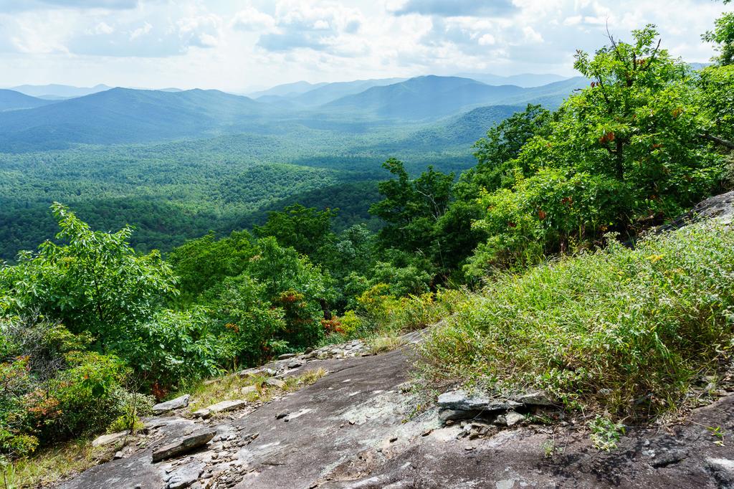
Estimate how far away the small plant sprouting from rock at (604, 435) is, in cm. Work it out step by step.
Edge pixels: (588, 427), (625, 427)
Real size ≈ 24.3 cm
Size in the image = 625 − 588 = 37 px
Focal length ≈ 390 px
Depth = focal length × real size / size in the image = 390 × 24.3 / 37 = 256.1 cm
